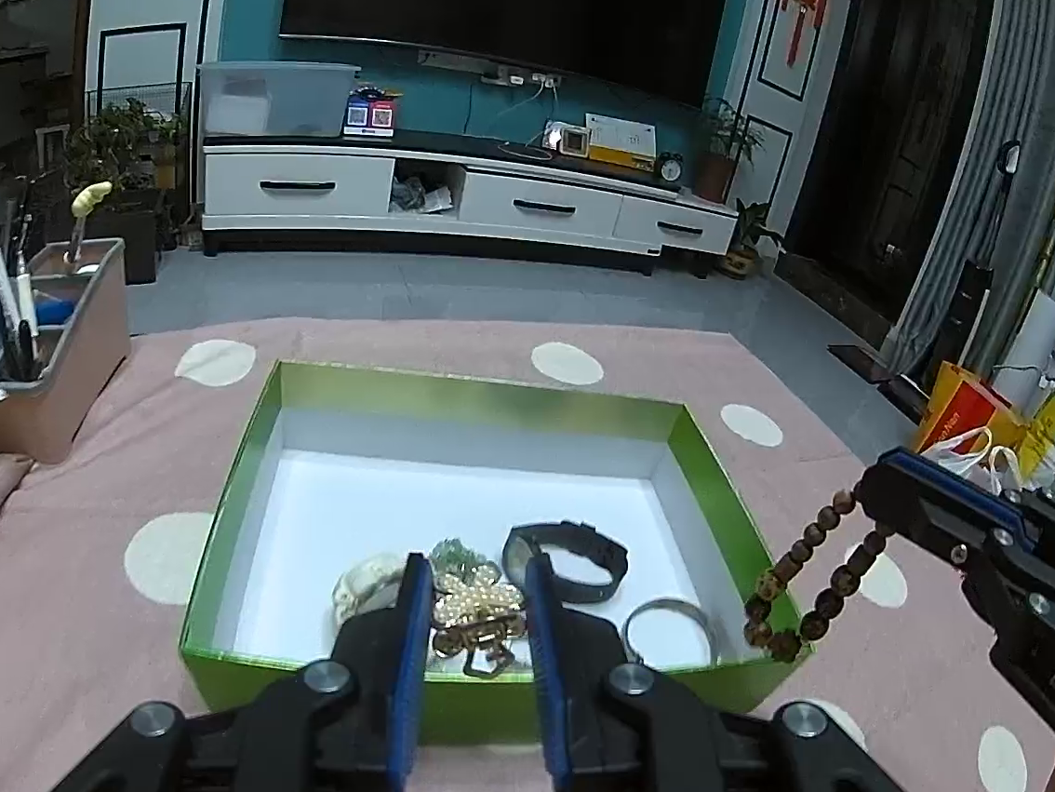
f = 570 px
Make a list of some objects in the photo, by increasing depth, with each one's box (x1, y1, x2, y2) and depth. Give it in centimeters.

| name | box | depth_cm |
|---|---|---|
| green box | [180, 361, 794, 744] | 38.1 |
| clear plastic storage box | [199, 61, 359, 137] | 142.2 |
| white TV cabinet | [198, 134, 737, 256] | 157.7 |

